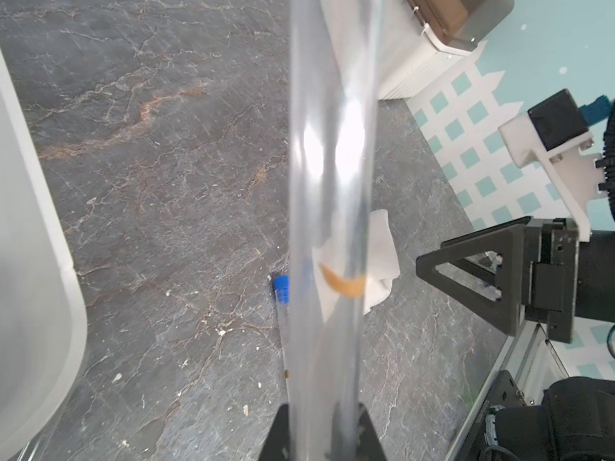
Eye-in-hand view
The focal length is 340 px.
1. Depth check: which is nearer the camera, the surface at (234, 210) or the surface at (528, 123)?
surface at (528, 123)
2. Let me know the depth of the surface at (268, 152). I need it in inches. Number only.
14.6
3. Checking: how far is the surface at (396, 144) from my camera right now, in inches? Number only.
22.2
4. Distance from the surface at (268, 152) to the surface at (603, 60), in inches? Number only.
20.5
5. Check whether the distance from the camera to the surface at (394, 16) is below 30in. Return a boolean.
true
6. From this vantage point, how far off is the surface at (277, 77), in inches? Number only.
17.1
